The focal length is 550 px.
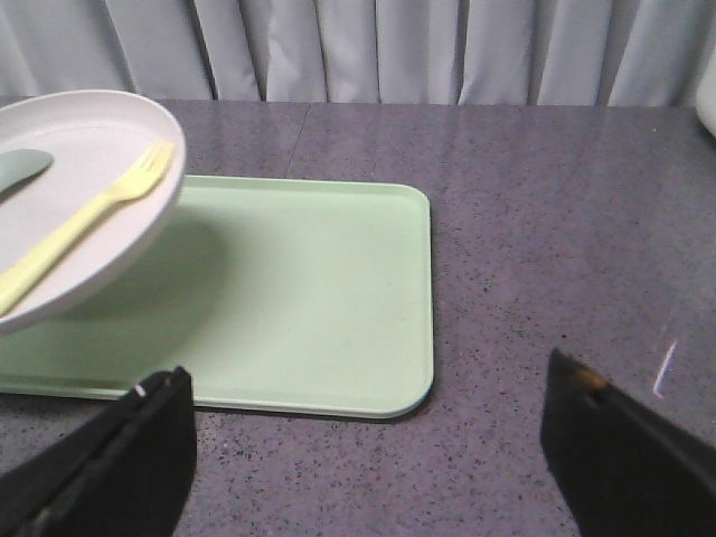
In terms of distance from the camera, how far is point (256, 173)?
58.0 centimetres

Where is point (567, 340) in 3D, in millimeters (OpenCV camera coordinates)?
(150, 60, 388)

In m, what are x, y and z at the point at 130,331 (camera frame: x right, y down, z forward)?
(-0.159, 0.054, 0.394)

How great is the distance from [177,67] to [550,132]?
479mm

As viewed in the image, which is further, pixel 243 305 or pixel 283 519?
pixel 243 305

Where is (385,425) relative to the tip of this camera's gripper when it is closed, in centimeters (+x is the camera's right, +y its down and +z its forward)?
(1.6, 7.1, 21.9)

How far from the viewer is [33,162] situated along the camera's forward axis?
1.378ft

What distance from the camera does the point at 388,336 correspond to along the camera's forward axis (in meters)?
0.390

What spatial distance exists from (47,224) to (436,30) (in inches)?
20.02

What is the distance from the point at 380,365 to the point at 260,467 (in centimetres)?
10.1

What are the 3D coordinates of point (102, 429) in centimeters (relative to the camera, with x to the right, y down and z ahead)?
(-4.0, 2.8, 8.8)

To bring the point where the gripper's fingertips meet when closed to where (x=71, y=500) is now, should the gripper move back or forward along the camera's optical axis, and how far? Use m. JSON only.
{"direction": "back", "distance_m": 0.045}

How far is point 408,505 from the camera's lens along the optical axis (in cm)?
29.7

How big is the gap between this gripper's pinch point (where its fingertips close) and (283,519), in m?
0.208

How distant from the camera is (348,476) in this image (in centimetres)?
31.0

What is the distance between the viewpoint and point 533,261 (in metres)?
0.460

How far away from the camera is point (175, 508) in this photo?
0.346 feet

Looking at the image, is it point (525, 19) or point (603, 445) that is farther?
point (525, 19)

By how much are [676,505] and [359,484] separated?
257mm

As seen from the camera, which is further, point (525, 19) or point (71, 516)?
point (525, 19)

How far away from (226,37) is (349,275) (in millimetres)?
416

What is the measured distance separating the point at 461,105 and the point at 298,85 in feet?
0.709

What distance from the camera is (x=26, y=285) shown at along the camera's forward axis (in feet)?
1.068

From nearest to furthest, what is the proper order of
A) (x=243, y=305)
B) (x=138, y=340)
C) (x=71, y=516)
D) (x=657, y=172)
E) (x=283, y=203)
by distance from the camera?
(x=71, y=516) → (x=138, y=340) → (x=243, y=305) → (x=283, y=203) → (x=657, y=172)

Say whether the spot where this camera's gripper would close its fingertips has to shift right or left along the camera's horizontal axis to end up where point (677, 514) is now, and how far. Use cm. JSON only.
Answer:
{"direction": "right", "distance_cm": 3.8}

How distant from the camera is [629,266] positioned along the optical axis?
0.452 meters

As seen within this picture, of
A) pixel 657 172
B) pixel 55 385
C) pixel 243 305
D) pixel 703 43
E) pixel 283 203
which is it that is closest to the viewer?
pixel 55 385
